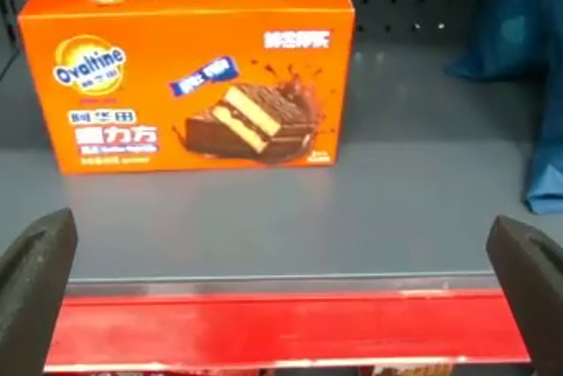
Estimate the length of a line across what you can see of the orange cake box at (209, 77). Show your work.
Physical size ≈ 17.9 cm
Edge pixels: (34, 81), (345, 75)
Size in pixels = √((345 - 34)² + (81 - 75)²) = 311 px
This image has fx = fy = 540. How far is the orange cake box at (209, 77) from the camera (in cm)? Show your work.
Distance from the camera = focal length × physical size / size in pixels = 540 × 17.9 / 311 = 31.1 cm
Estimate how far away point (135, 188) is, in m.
0.344
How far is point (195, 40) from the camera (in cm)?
29.7
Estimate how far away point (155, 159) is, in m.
0.350
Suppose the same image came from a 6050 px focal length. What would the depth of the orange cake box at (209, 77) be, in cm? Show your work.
Distance from the camera = focal length × physical size / size in pixels = 6050 × 17.9 / 311 = 348.2 cm
